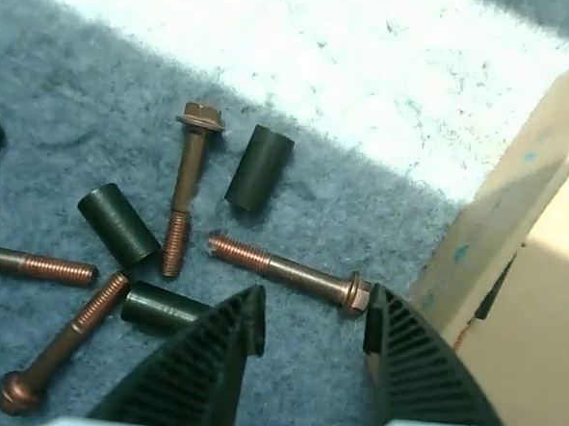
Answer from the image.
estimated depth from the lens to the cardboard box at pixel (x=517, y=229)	0.141 m.
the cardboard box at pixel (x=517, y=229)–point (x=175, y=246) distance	0.132 m.
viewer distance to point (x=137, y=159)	0.193 m.
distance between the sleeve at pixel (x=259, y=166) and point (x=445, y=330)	0.093 m.
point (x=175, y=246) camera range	0.188 m.
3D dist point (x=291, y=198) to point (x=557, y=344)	0.138 m.
